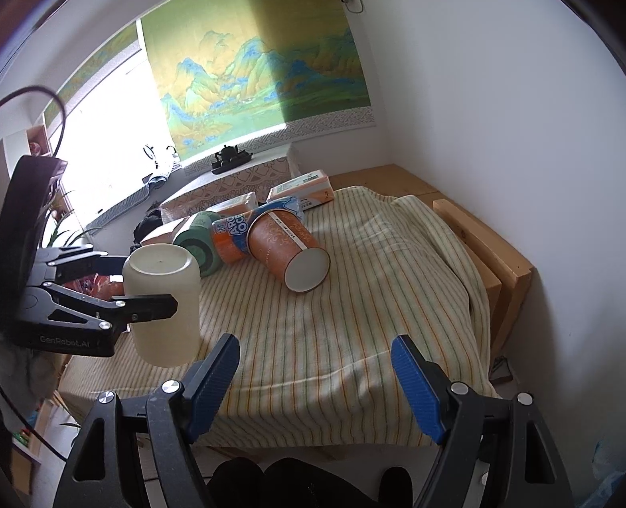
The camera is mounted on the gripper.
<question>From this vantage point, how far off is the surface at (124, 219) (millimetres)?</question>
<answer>1760 mm</answer>
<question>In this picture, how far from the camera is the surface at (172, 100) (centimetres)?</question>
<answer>134.2 cm</answer>
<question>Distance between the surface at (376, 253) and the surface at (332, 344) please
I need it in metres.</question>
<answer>0.122 m</answer>
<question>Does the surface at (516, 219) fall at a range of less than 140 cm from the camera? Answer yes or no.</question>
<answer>Yes</answer>
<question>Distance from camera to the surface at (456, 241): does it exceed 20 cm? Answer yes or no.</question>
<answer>Yes</answer>
